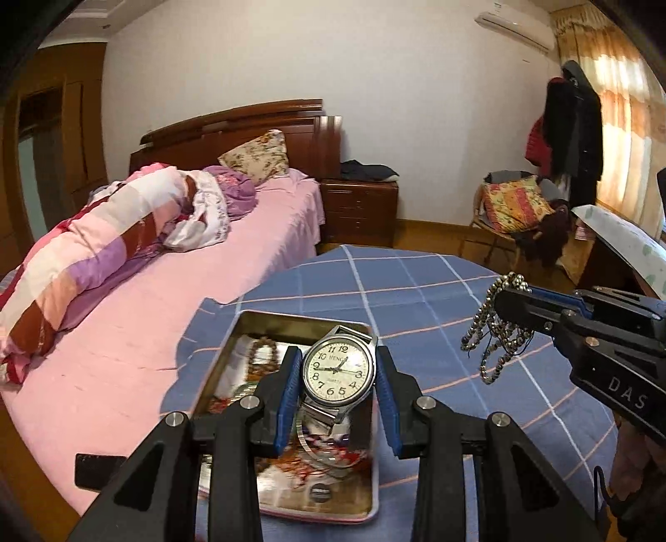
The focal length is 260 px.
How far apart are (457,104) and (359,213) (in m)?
1.272

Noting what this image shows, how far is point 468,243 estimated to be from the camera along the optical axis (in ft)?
6.274

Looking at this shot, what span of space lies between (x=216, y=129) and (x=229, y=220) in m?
1.195

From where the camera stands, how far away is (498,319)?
13.2cm

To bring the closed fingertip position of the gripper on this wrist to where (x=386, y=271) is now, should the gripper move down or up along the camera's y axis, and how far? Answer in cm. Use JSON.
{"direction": "up", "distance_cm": 6.3}

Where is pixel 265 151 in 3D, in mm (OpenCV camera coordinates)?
(-463, -908, 1493)

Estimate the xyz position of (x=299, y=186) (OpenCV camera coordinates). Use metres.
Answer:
(-0.229, -0.653, 1.546)

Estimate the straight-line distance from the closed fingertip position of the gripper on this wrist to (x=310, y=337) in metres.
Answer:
0.162

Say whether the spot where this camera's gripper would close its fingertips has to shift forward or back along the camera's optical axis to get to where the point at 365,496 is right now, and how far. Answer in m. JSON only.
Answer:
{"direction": "forward", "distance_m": 0.025}

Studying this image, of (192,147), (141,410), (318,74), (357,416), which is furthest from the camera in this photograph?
(192,147)

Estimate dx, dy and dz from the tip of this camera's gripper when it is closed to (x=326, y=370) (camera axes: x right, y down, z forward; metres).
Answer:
(-0.004, 0.002, -0.021)

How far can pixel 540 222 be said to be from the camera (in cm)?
100.5

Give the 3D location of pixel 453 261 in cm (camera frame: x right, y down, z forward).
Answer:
(23.1, -5.2, 46.1)

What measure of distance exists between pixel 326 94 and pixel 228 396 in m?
2.061

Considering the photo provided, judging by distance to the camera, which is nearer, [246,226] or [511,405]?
[511,405]

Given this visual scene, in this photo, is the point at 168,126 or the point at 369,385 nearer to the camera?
the point at 369,385

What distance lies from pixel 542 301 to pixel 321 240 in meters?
1.766

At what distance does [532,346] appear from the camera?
284 millimetres

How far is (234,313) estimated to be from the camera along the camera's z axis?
33.5cm

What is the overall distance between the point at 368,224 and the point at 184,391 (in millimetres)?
1653

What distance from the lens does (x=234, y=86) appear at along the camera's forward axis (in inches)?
58.32

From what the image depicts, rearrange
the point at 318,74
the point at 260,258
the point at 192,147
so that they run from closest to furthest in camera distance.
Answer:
1. the point at 260,258
2. the point at 318,74
3. the point at 192,147

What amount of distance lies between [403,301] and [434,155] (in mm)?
1907

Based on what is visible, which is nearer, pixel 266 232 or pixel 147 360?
pixel 147 360

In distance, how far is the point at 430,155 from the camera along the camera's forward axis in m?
1.772

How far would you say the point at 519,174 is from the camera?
1.228 metres

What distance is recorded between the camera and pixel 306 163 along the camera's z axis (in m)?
1.653
